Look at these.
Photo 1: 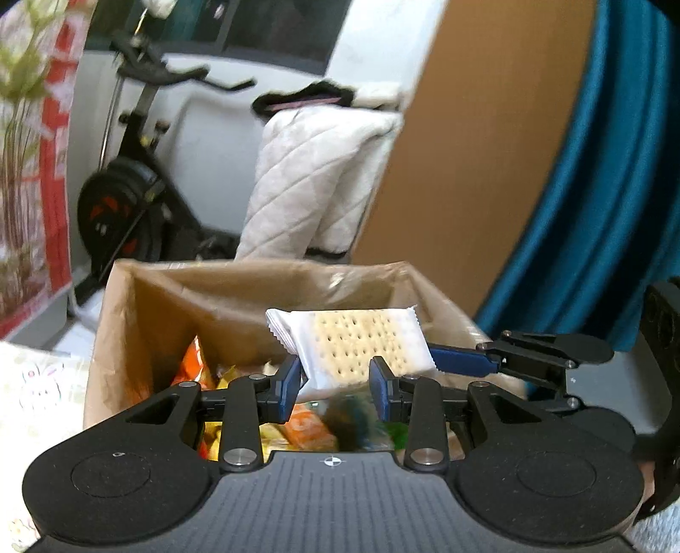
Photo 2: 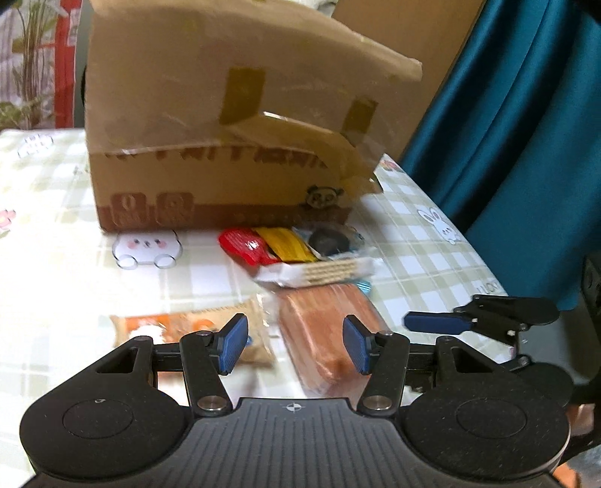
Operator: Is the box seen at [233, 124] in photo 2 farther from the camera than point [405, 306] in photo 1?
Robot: no
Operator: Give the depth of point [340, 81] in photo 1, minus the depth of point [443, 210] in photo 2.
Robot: 33.2 centimeters
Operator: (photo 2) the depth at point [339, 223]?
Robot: 36.9 centimeters
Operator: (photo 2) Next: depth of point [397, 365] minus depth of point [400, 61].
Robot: -13.8 centimeters
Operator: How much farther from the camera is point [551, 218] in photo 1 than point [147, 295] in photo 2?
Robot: 32.7 centimeters
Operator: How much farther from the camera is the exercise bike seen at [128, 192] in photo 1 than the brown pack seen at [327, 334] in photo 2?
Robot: 70.4 centimeters
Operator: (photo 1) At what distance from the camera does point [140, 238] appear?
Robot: 103.6 centimeters
